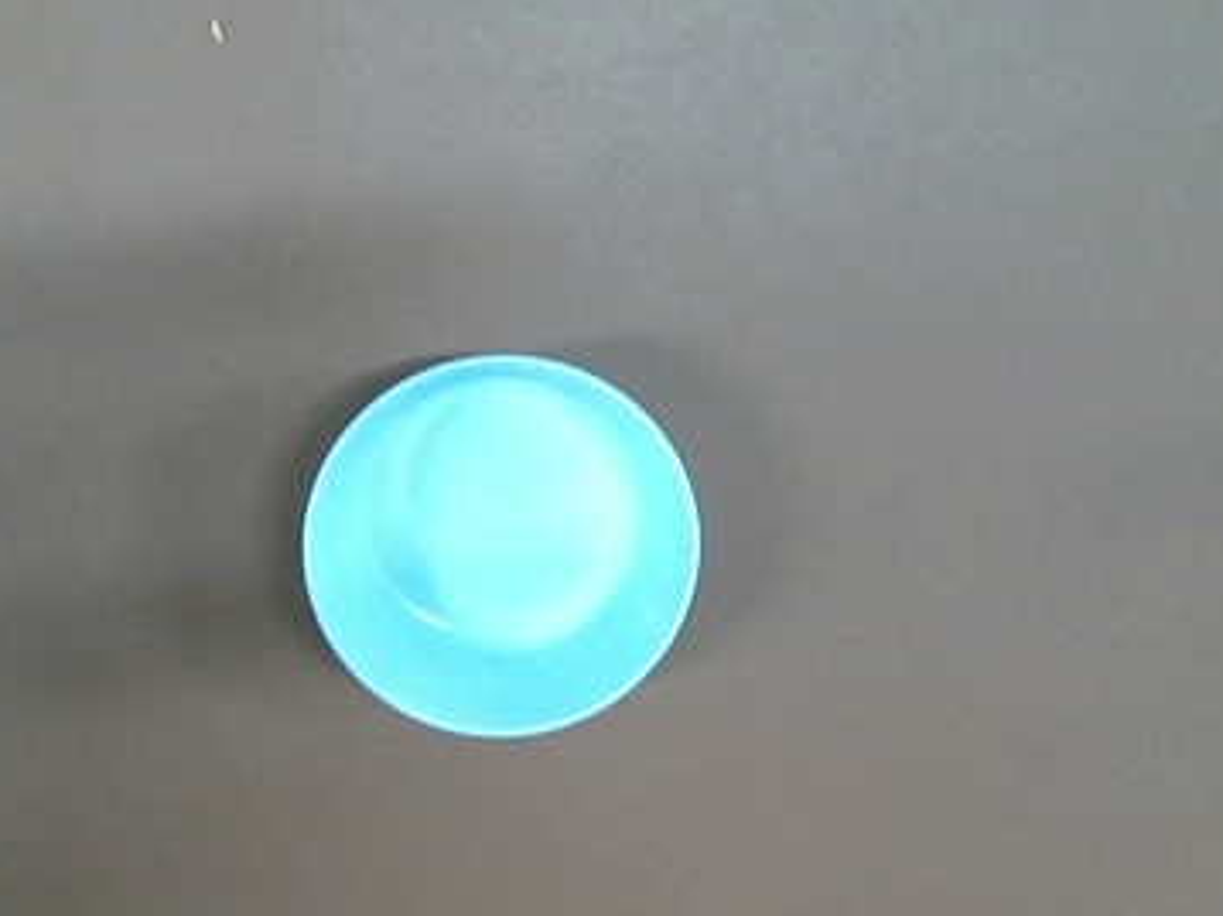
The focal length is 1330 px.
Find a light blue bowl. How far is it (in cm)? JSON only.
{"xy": [503, 517], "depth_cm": 42.7}
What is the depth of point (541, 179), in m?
0.40
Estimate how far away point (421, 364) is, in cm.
42.3
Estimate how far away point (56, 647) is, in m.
0.45
